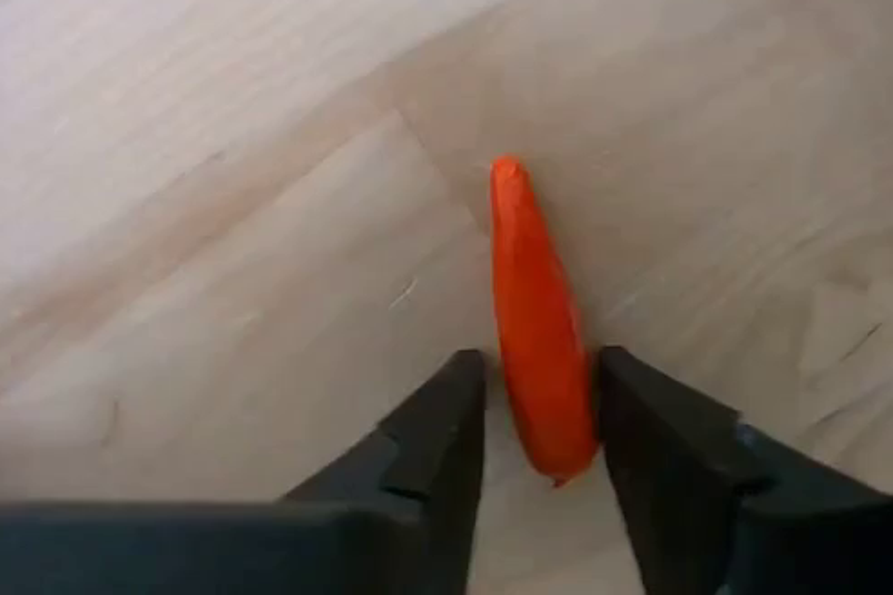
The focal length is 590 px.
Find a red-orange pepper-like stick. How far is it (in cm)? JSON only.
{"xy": [541, 347], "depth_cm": 9.2}
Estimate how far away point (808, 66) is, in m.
0.092
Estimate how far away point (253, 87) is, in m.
0.089
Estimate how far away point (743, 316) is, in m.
0.104
